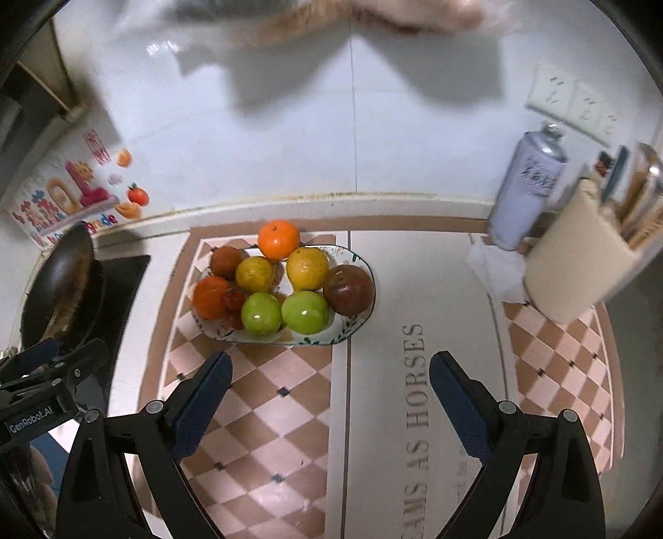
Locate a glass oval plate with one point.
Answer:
(361, 319)

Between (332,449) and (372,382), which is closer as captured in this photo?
(332,449)

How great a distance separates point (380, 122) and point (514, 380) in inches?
16.45

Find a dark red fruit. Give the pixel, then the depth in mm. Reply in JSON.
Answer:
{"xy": [347, 289], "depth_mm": 308}

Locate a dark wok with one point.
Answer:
[57,285]

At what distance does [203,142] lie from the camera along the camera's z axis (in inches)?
12.83

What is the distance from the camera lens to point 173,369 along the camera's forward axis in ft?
1.09

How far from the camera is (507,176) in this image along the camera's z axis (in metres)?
0.33

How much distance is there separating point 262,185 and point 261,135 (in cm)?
10.3

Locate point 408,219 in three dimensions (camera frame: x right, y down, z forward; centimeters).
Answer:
(14.0, -11.6, 44.7)

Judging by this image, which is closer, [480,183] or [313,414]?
[313,414]

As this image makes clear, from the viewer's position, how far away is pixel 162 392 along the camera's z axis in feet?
1.02

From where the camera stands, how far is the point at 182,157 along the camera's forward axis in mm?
346

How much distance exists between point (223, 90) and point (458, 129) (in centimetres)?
34.1

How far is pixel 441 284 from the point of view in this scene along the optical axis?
1.227 ft

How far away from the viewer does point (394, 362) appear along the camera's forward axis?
321mm

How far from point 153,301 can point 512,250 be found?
67.7 cm

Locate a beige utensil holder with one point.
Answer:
[580,265]

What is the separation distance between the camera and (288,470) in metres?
0.26

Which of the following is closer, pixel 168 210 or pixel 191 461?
pixel 191 461

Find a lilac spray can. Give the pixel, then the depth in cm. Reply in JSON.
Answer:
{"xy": [526, 187], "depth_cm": 28.5}

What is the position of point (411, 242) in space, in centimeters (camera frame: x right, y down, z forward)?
(13.7, -6.8, 42.1)

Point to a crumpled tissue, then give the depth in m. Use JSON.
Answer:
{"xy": [495, 269], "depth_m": 0.370}
